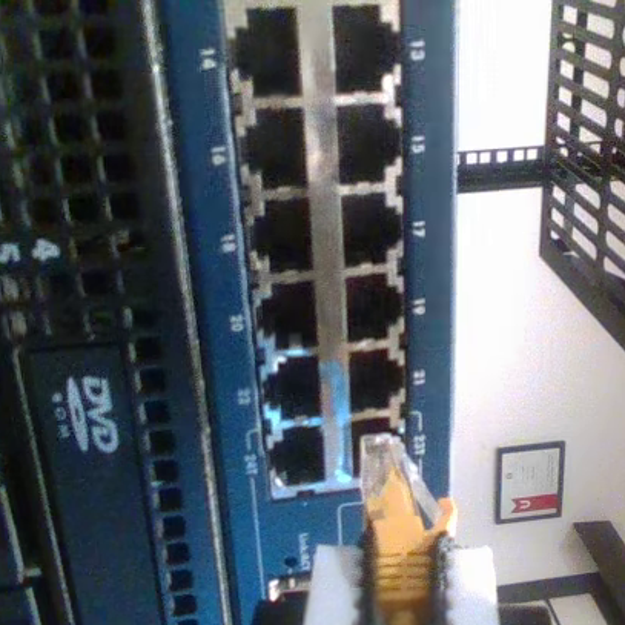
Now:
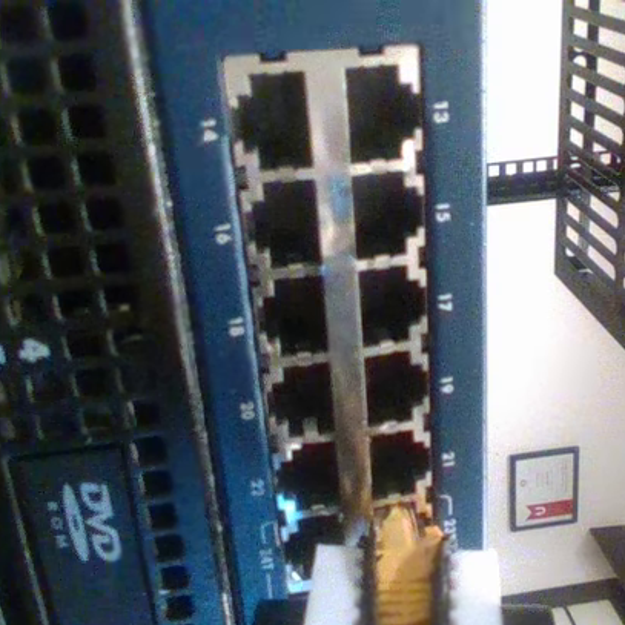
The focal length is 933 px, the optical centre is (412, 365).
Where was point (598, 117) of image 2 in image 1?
[584, 101]
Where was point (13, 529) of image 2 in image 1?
[21, 417]
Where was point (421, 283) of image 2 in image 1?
[398, 210]
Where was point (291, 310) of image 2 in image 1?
[280, 234]
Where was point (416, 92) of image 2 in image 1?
[396, 31]
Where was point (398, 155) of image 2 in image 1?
[379, 88]
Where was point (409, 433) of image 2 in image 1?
[385, 351]
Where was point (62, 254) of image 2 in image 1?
[73, 162]
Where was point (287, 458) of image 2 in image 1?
[273, 370]
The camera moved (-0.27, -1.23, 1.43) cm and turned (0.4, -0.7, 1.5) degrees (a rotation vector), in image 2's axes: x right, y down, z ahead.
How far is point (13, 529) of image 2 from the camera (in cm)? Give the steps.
Match in image 1: (21, 417)
Lens distortion: small
Corrected for the turn = (21, 417) rotated by (-0.4, 0.7, -1.5) degrees = (36, 433)
Parallax in y = 433 - 529 = -96 px
Pixels from centre = 433 - 365 = 68 px
Depth = (focal length · move down - pixels from centre · move ahead) / parallax = (933 · (-1.23) - 68 · 1.43) / (-96) = (-1147.59 - 97.24) / (-96) = -1244.83 / (-96) = 13.0 cm
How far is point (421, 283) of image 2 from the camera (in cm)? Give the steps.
Match in image 1: (398, 210)
Lens distortion: small
Corrected for the turn = (398, 210) rotated by (-0.4, 0.7, -1.5) degrees = (405, 217)
Parallax in y = 217 - 283 = -66 px
Pixels from centre = 217 - 365 = -148 px
Depth = (focal length · move down - pixels from centre · move ahead) / parallax = (933 · (-1.23) - (-148) · 1.43) / (-66) = (-1147.59 - (-211.64)) / (-66) = -935.95 / (-66) = 14.2 cm
